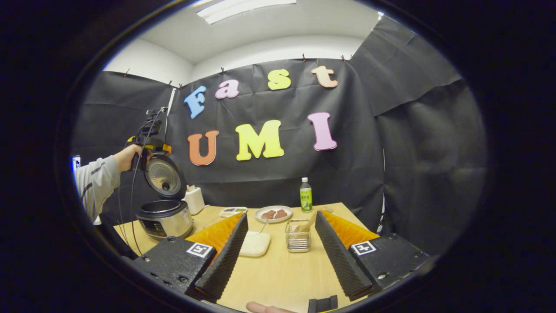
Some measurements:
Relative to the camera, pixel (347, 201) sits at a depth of 881 mm.
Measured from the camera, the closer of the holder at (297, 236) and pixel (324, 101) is the holder at (297, 236).
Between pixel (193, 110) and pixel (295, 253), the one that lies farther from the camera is pixel (193, 110).
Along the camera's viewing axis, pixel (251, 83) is 978 mm out.
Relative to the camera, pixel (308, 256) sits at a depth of 301 mm.
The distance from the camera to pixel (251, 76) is 977 mm.
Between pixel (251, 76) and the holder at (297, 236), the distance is 1257 mm.
